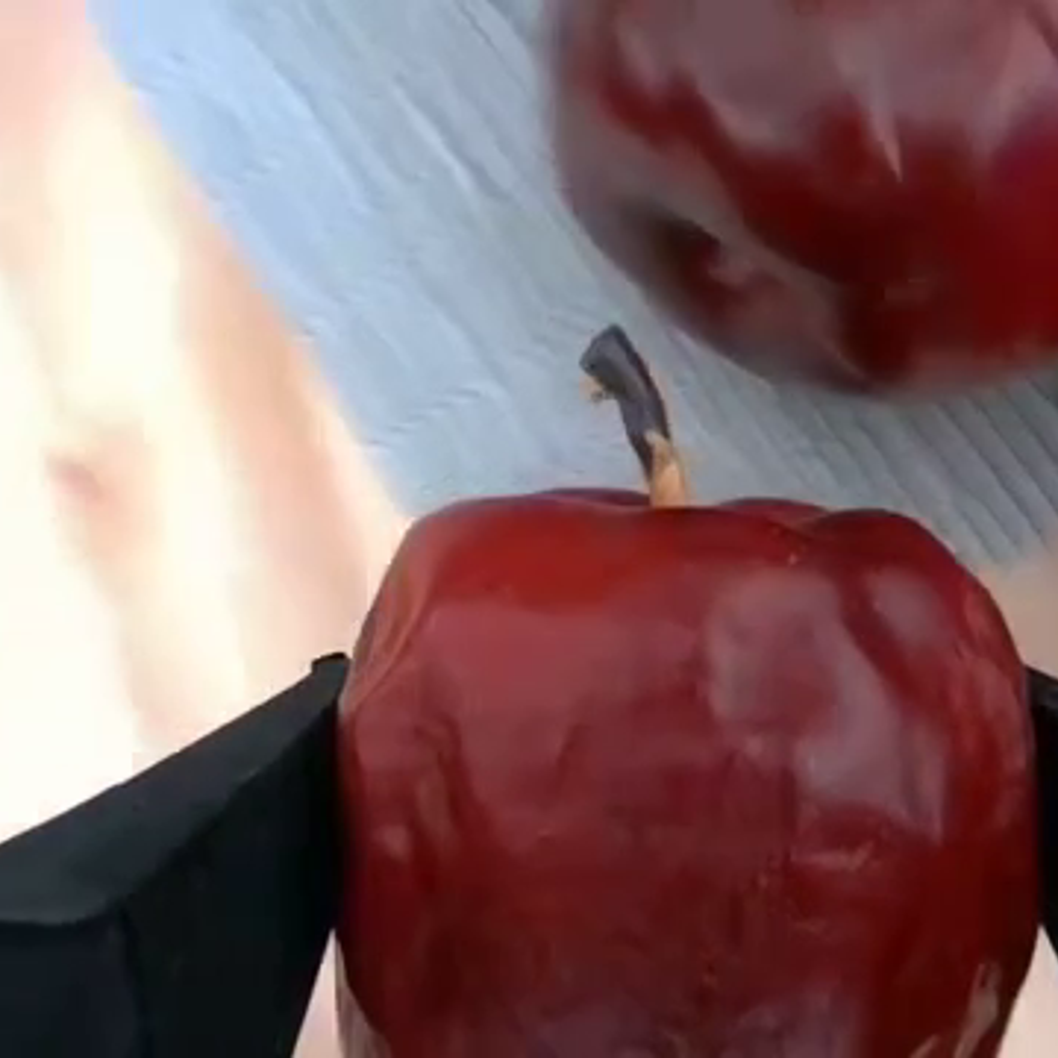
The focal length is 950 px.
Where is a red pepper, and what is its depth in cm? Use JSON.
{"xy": [692, 736], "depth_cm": 7.2}
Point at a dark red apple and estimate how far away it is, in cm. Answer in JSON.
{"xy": [891, 180], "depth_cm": 9.0}
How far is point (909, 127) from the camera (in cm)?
8.8
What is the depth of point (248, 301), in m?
0.167
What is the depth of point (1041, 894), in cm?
9.3
